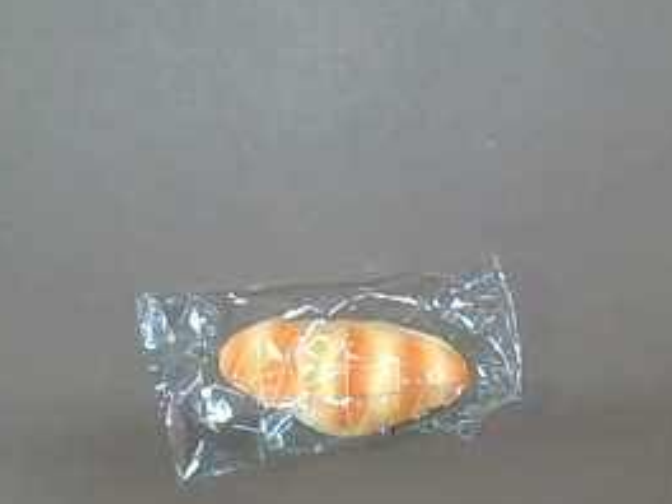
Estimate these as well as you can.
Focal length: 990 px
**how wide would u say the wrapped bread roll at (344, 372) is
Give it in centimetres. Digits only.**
6.2

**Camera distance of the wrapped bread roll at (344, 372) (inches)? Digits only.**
19.9

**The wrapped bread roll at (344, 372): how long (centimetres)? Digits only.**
13.1

